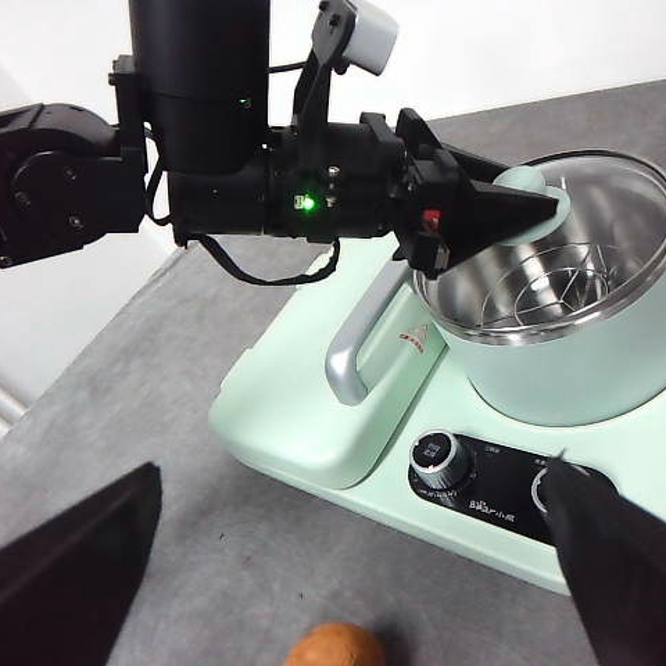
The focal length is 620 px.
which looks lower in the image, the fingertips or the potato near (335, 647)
the potato near (335, 647)
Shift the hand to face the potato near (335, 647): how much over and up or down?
left by 0.011 m, down by 0.235 m
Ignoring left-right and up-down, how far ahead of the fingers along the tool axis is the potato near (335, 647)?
0.173 m
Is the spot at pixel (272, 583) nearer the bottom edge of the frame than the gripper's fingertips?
yes
